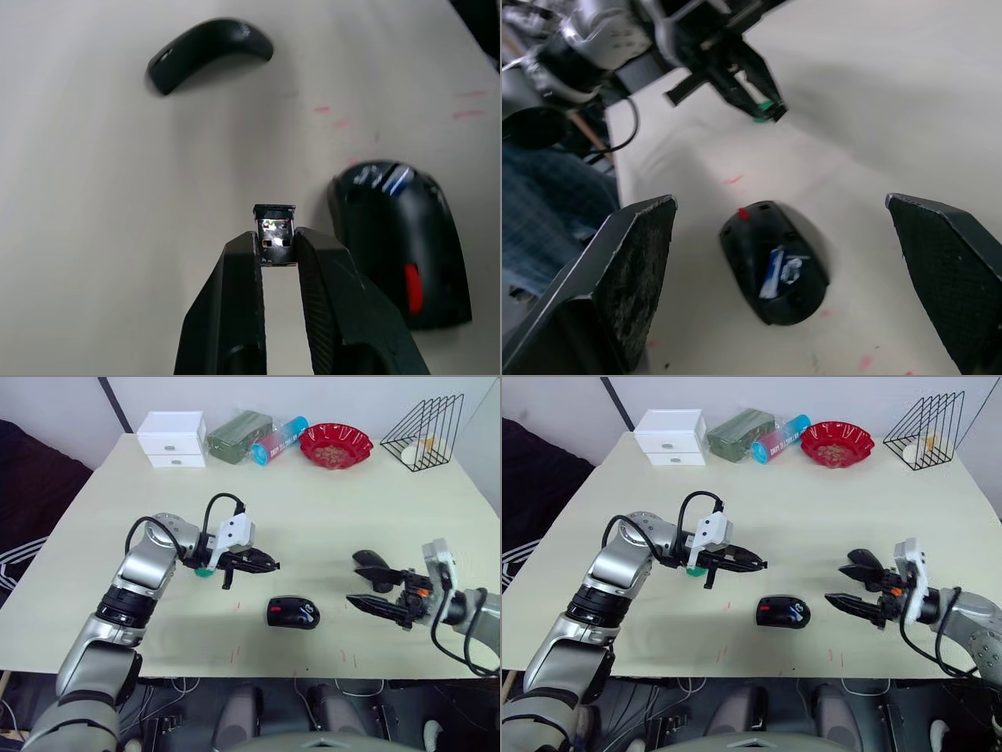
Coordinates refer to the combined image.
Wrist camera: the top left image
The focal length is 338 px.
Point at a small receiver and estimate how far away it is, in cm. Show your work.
Location: (276, 228)
Opposite edges: (273, 204), (273, 264)
Size in the image = 264 - 204 = 60 px
Actual size ≈ 1.8 cm
Depth = focal length × actual size / size in the image = 338 × 1.8 / 60 = 10.1 cm
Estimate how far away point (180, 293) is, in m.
0.194
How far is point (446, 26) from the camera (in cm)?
28.9
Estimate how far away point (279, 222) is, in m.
0.103
